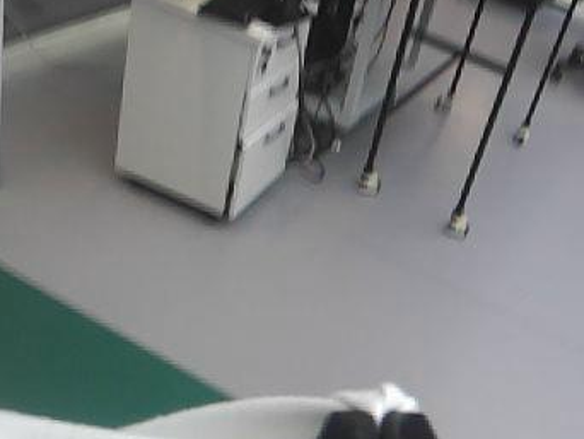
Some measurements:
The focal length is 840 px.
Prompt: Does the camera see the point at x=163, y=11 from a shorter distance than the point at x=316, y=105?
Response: yep

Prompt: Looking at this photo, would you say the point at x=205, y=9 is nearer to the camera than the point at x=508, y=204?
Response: yep

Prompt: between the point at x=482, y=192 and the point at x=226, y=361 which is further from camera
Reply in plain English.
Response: The point at x=482, y=192 is farther.

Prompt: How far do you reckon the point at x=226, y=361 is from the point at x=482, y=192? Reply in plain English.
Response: 3 ft or so.

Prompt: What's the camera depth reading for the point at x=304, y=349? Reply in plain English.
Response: About 5 ft from the camera.

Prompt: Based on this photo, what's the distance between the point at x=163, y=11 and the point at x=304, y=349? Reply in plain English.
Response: Close to 2 ft.

